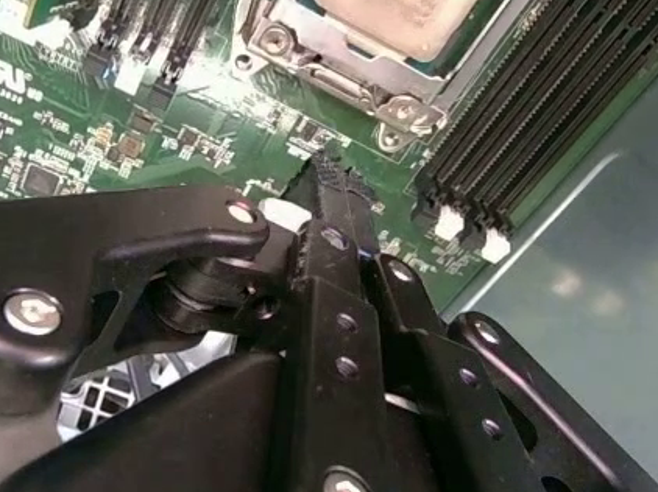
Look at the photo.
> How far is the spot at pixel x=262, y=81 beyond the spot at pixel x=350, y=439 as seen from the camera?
4.9 inches
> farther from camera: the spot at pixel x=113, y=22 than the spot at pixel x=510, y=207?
no
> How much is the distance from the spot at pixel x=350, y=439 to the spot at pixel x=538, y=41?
6.3 inches
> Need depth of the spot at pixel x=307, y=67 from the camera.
7.4 inches
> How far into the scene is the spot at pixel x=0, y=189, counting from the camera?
8.4 inches
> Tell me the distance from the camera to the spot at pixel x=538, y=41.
7.6 inches
